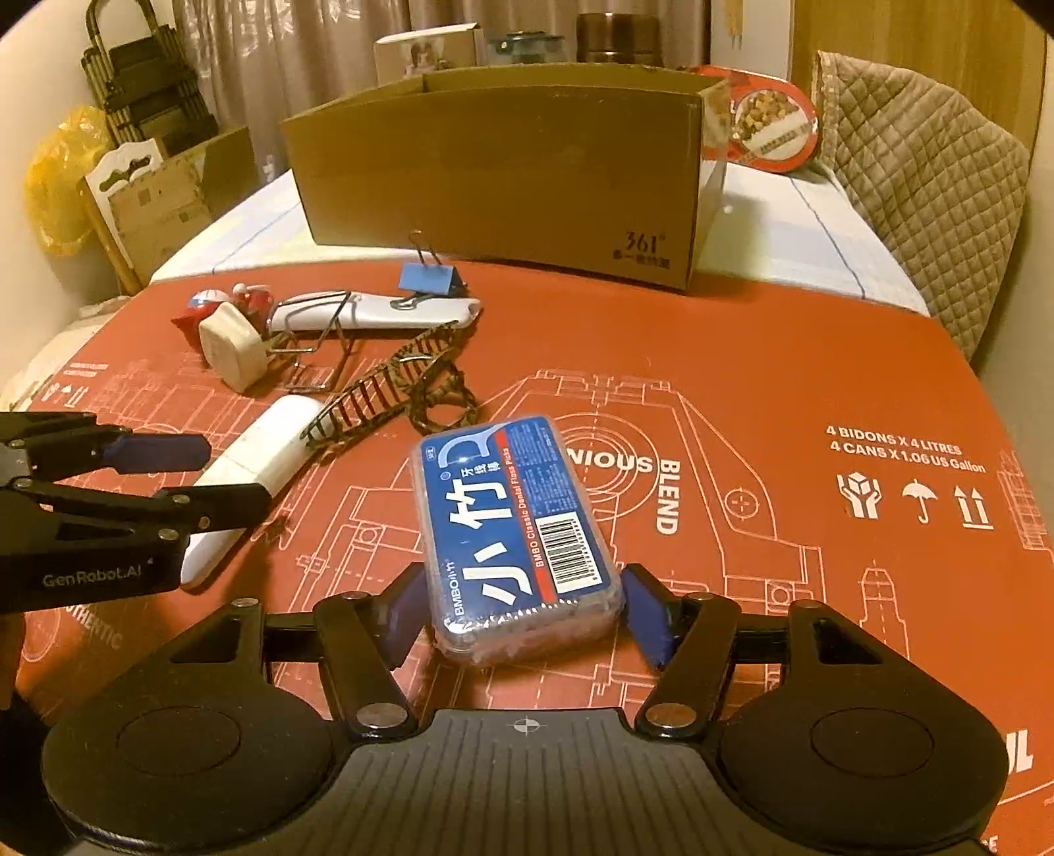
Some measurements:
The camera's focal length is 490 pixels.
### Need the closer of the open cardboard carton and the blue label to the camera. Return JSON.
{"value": "blue label"}

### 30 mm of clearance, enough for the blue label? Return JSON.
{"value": false}

